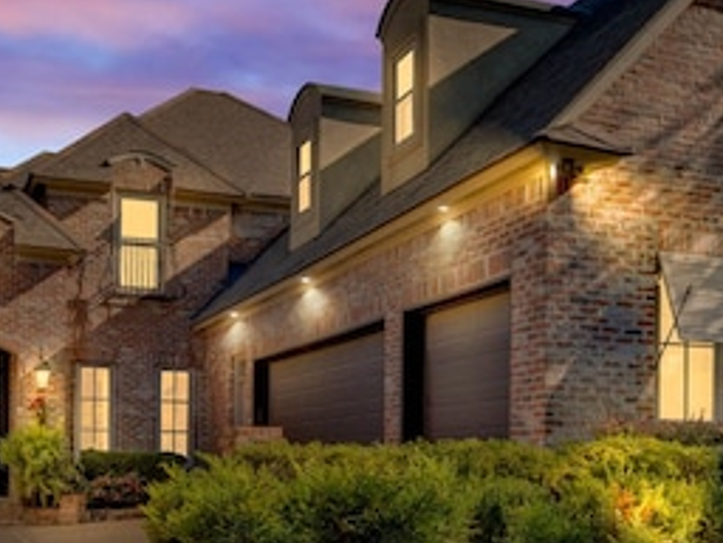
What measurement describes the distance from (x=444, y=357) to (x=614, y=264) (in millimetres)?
2993

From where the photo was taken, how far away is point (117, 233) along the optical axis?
23643 mm

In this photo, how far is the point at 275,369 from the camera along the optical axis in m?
19.8

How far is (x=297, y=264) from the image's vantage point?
17423 mm

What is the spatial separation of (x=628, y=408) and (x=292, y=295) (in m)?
8.36

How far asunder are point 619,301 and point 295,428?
352 inches

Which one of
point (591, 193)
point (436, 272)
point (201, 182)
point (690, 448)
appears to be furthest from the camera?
point (201, 182)

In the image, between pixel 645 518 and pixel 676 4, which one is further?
pixel 676 4

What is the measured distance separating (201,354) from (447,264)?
12009mm

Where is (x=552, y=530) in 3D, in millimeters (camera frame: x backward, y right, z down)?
(-6831, 1265, 1719)

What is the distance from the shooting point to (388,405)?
14.0m

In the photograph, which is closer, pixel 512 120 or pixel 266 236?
pixel 512 120

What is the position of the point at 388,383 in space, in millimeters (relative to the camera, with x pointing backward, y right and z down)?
(-14088, 360, 1523)

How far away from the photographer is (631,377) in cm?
1087

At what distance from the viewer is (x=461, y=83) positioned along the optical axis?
47.1 ft

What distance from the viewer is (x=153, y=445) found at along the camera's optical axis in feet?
75.5

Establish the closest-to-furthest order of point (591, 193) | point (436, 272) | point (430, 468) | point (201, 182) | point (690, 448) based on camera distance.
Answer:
point (430, 468) → point (690, 448) → point (591, 193) → point (436, 272) → point (201, 182)

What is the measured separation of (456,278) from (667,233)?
2.53 m

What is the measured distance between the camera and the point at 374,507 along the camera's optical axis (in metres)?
6.41

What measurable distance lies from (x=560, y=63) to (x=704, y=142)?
2410mm

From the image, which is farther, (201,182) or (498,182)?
(201,182)

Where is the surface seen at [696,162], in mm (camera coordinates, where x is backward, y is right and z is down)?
(-11577, 3608, -1142)

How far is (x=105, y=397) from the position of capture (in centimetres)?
2297
